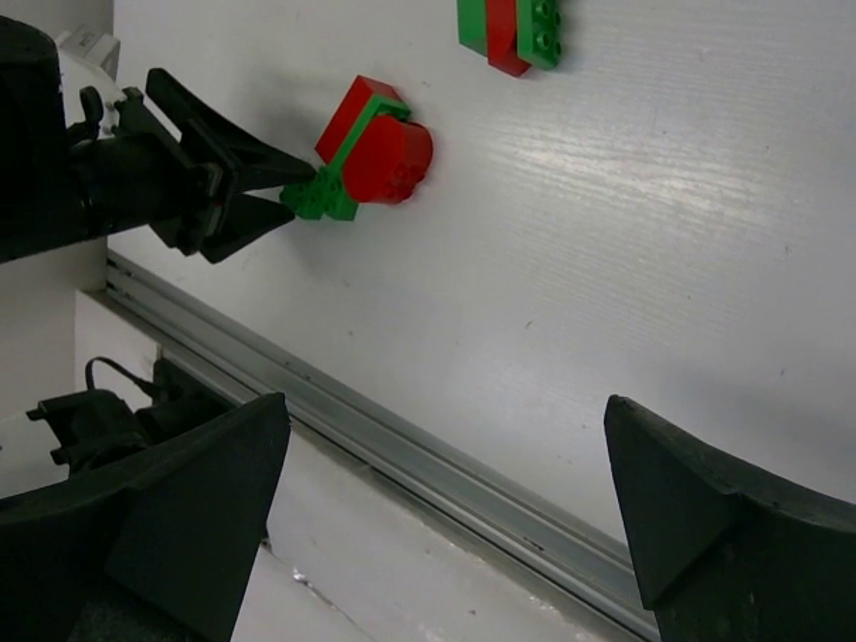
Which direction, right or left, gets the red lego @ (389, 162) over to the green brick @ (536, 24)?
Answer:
right
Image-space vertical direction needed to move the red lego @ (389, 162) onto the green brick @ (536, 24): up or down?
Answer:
up
